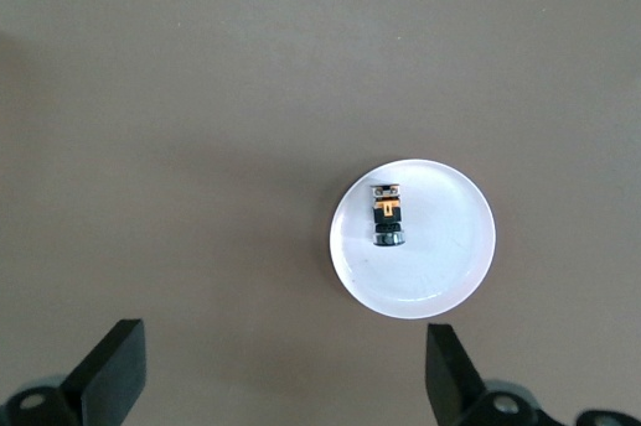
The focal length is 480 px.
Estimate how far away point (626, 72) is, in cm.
52.8
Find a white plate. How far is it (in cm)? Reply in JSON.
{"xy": [415, 279], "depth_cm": 55.8}
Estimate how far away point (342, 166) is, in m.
0.545
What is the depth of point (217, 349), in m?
0.576
